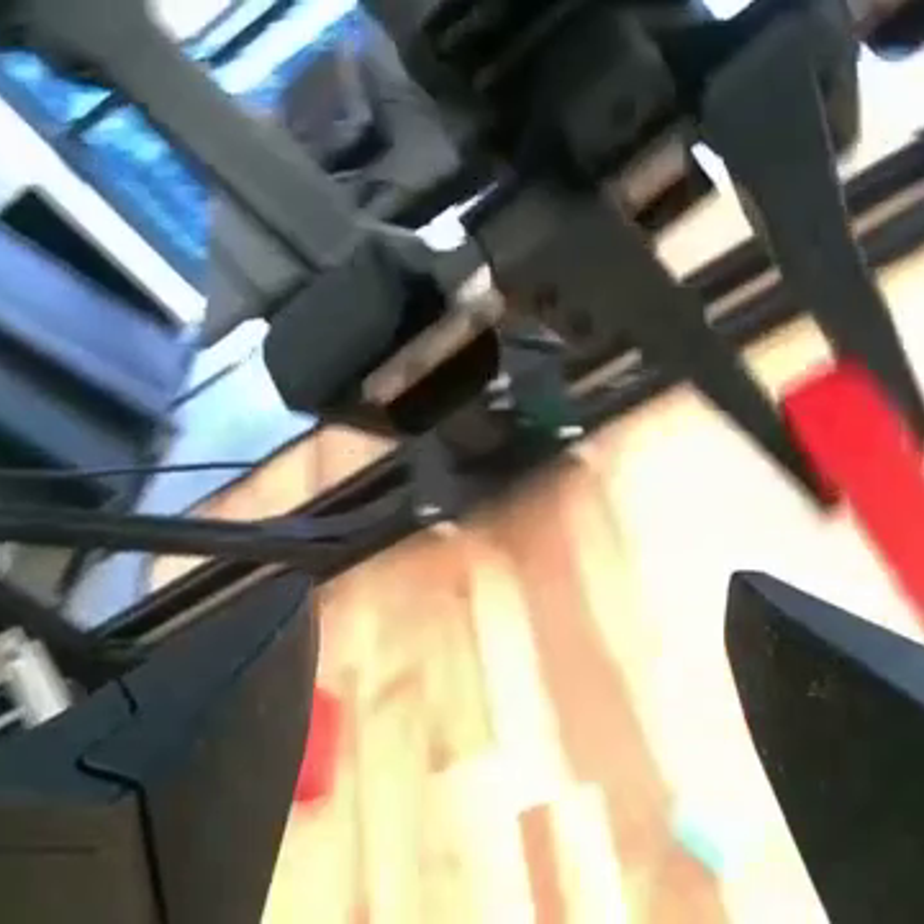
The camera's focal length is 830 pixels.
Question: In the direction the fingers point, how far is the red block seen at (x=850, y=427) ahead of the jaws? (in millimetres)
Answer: Approximately 53mm

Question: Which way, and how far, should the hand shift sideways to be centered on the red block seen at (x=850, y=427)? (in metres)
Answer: 0.064m to the right

